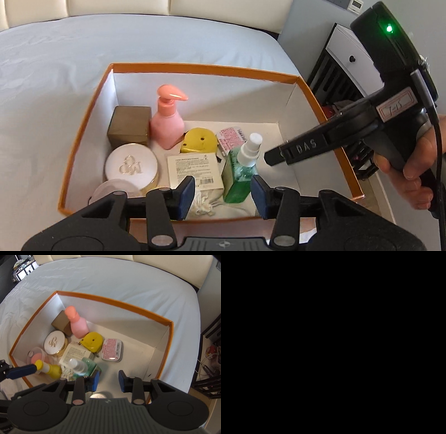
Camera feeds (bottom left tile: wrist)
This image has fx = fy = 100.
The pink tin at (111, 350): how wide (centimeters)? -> About 4.8 cm, judging by the image.
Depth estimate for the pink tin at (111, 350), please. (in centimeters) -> It's roughly 23.9 cm from the lens.
